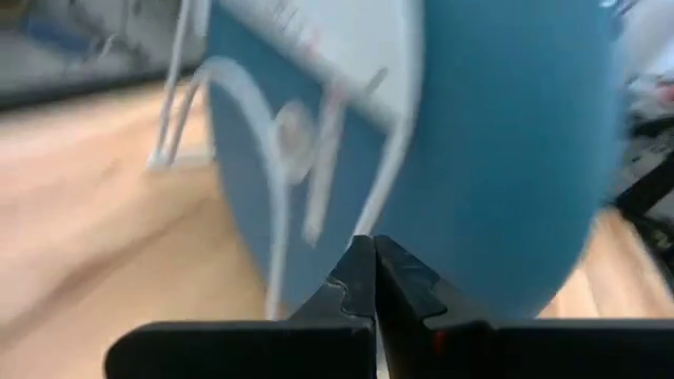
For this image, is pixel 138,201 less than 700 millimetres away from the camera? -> Yes.
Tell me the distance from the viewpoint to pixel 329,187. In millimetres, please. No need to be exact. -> 159 millimetres.
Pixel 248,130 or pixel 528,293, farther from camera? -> Pixel 248,130.
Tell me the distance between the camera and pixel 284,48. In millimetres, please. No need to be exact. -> 157 millimetres.
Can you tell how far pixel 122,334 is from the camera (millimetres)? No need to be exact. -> 198 millimetres.
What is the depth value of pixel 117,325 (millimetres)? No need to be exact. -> 201 millimetres.
